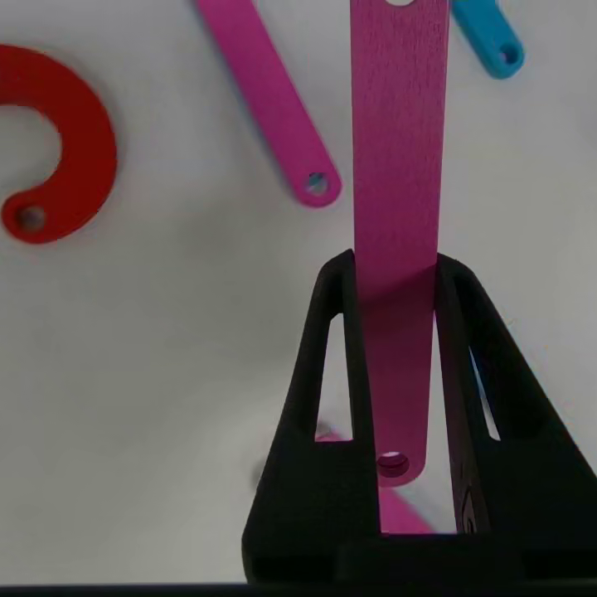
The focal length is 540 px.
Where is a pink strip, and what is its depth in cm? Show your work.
Pixel: (298, 139)
Edge pixels: (249, 108), (294, 86)
Size in pixels = √((294 - 249)² + (108 - 86)²) = 50 px
True size ≈ 2.0 cm
Distance from the camera = focal length · true size / size in pixels = 540 · 2.0 / 50 = 21.6 cm
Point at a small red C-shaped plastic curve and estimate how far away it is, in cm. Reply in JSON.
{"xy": [7, 75], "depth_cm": 18.2}
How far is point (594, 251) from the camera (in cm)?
26.4
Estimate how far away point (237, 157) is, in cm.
21.3
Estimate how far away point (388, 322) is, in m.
0.12
